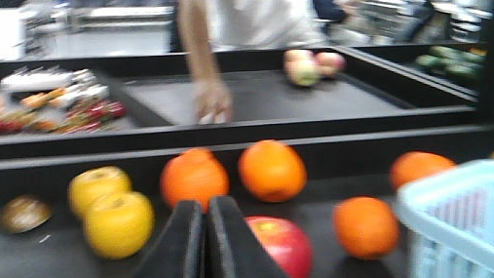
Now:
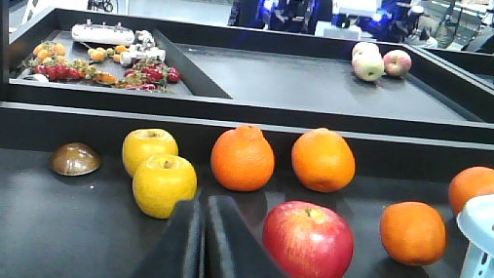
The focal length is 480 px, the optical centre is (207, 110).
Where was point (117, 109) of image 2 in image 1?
[61, 155]
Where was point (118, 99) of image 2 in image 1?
[59, 146]
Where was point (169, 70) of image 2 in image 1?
[111, 106]
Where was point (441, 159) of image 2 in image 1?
[381, 151]
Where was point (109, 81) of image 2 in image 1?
[49, 128]
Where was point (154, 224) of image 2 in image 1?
[114, 266]
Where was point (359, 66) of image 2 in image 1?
[291, 74]
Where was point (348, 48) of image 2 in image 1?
[279, 57]
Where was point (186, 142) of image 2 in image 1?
[136, 176]
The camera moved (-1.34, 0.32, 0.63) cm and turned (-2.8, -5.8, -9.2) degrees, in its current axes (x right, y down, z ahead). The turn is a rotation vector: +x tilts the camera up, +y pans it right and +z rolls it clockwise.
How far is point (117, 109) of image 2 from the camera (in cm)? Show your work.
Match in image 1: (61, 155)
Lens distortion: small
With the camera's turn undone = (61, 155) rotated by (2.8, 5.8, 9.2) degrees = (109, 111)
Disparity in x = 109 − 117 = -8 px, too small to triangulate
Depth by eye ≈ 85.6 cm
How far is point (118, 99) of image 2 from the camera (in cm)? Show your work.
Match in image 1: (59, 146)
Lens distortion: small
With the camera's turn undone = (59, 146) rotated by (2.8, 5.8, 9.2) degrees = (109, 102)
Disparity in x = 109 − 118 = -9 px, too small to triangulate
Depth by eye ≈ 85.0 cm
